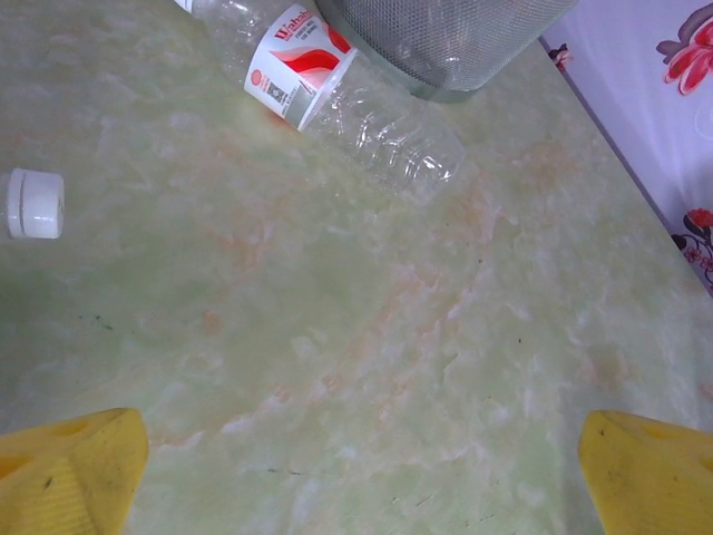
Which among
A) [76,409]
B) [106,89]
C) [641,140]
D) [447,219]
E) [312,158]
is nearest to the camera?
[76,409]

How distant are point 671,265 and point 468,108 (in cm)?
31.9

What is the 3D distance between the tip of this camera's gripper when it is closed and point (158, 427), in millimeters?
161

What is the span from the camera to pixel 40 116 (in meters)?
0.244

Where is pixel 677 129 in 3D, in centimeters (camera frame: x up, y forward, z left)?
(17.6, 55.5, -41.2)

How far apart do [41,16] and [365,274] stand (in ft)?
0.850

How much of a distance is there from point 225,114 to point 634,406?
16.49 inches

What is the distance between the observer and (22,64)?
250 mm

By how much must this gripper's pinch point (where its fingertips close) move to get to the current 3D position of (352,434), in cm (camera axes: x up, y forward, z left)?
(-6.9, 16.2, 0.3)

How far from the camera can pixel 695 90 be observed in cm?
52.9

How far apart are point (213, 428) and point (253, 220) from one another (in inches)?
5.00

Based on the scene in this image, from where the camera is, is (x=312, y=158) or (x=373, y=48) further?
(x=373, y=48)

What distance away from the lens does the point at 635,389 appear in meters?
0.398

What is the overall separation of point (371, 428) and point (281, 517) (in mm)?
70

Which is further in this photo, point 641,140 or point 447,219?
point 641,140

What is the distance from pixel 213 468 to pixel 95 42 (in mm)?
269

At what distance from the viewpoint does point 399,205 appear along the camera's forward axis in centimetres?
34.7

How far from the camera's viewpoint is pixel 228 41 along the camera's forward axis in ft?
0.967

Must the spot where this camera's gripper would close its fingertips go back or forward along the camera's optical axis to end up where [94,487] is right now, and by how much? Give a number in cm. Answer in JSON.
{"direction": "back", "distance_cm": 1.7}

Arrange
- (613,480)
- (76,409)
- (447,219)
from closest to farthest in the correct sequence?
(613,480)
(76,409)
(447,219)

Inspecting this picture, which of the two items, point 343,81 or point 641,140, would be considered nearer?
point 343,81

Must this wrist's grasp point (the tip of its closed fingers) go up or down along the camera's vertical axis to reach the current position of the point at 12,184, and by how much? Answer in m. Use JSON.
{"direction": "up", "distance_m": 0.064}

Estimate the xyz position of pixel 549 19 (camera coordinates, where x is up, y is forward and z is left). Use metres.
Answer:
(0.209, 0.365, -0.163)

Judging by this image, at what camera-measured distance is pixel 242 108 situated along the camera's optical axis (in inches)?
12.25

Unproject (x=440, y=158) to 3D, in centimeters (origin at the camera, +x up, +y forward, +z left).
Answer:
(7.6, 30.6, -5.9)

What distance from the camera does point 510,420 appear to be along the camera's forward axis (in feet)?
1.037

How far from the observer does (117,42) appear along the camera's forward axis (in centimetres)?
28.5
